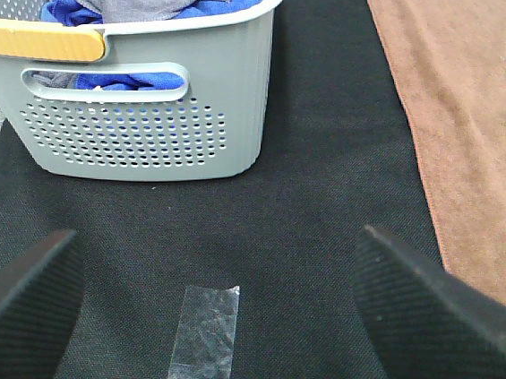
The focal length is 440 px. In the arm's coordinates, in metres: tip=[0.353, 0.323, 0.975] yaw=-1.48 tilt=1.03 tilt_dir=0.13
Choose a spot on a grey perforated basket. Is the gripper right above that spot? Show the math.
Grey perforated basket: pixel (198, 130)
Spot straight below the gripper: below the image
Offset right in the image ≈ -0.023 m
Offset up in the image ≈ 0.185 m
Image right, in the arm's axes = (cos(yaw), sin(yaw)) = (cos(-1.48), sin(-1.48)) = (0.091, -0.996)
Image up, in the arm's axes = (-sin(yaw), cos(yaw)) = (0.996, 0.091)
Move = offset right * image right + offset up * image up = -0.023 * (0.091, -0.996) + 0.185 * (0.996, 0.091) = (0.182, 0.040) m
Target = tip + move = (0.353, 0.323) + (0.182, 0.040) = (0.535, 0.363) m
Length of the move = sqrt(0.182^2 + 0.040^2) = 0.186 m
Lined up (within 0.02 m)? 0.186 >= 0.02, so no
